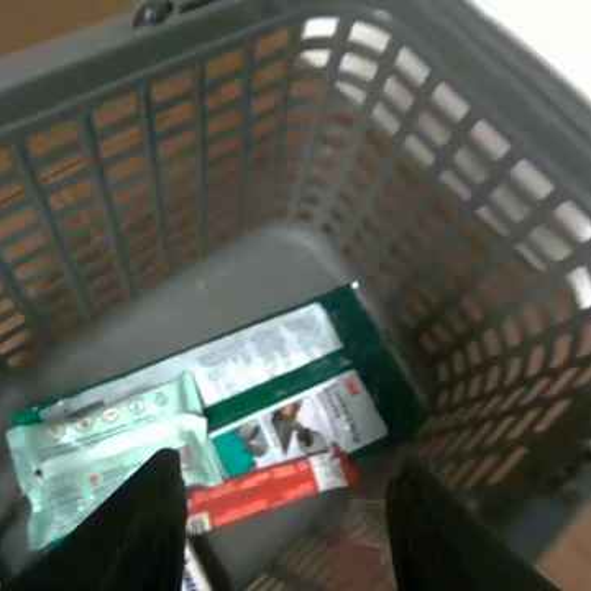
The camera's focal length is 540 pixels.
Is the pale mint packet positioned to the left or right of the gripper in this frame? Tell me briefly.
Hmm, left.
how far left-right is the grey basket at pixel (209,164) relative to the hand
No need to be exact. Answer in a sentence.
It comes to 6 centimeters to the left.
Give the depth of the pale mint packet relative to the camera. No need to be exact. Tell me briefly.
About 36 centimeters.
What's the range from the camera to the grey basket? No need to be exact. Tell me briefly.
Roughly 38 centimeters.
